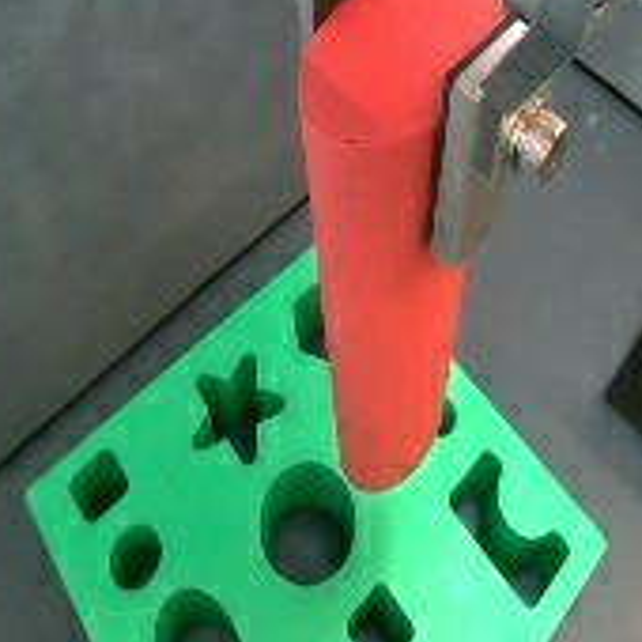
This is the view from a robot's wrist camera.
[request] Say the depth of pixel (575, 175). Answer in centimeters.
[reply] The camera is 51.1 cm from pixel (575, 175).
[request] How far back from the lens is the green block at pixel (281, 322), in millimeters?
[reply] Its depth is about 386 mm.
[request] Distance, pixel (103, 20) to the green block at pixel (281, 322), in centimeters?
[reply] Estimated: 18.8 cm.
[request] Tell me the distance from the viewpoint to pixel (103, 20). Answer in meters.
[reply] Maybe 0.388 m.
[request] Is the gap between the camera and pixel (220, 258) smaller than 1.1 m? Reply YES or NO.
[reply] YES
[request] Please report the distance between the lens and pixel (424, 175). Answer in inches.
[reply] It's about 5.1 in away.
